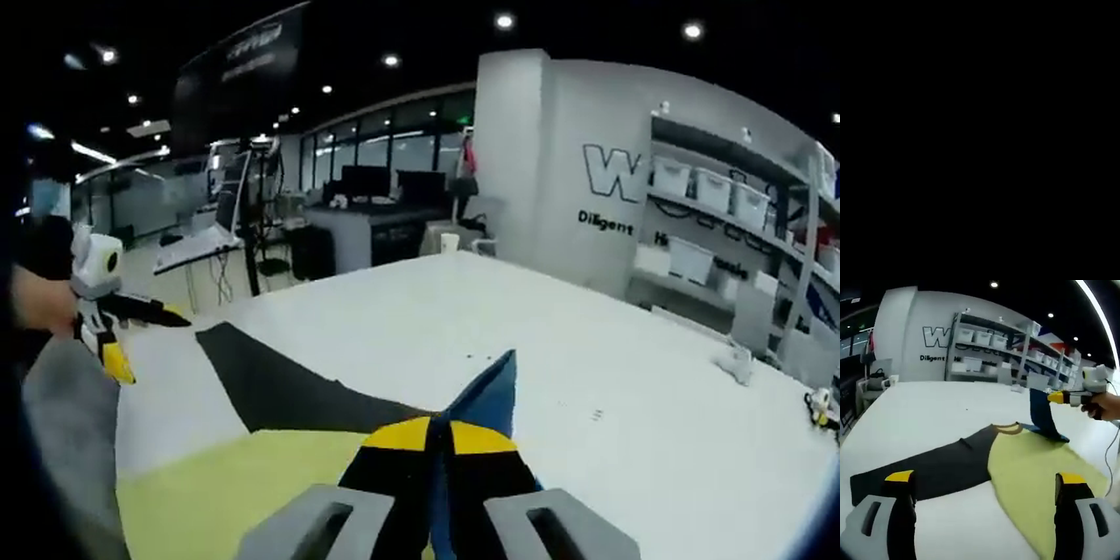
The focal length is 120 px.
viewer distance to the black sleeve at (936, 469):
0.24 m
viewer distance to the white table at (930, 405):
0.52 m
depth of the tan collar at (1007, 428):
0.44 m
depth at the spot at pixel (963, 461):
0.27 m
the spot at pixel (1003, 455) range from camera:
0.31 m
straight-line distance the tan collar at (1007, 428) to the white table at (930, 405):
0.34 m
